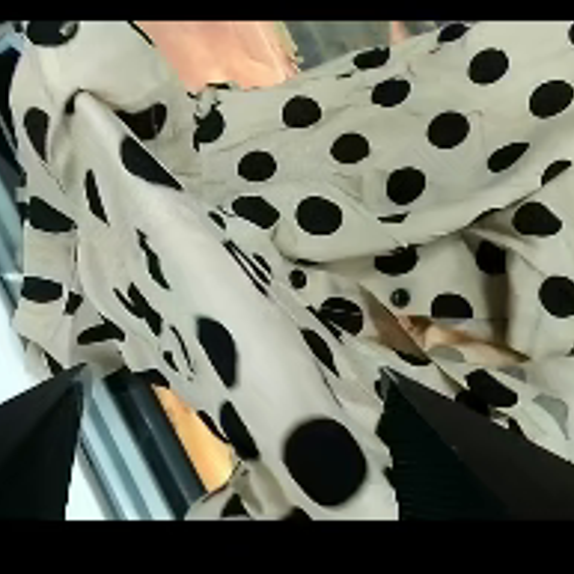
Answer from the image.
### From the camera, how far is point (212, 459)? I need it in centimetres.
Approximately 49.8 cm

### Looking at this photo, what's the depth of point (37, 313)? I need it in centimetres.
Approximately 43.9 cm

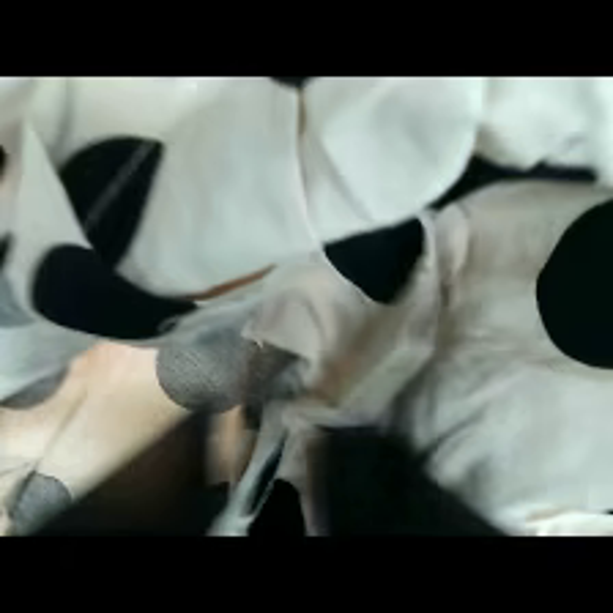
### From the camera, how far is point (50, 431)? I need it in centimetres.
Approximately 16.4 cm

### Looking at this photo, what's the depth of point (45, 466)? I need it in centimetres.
Approximately 16.8 cm

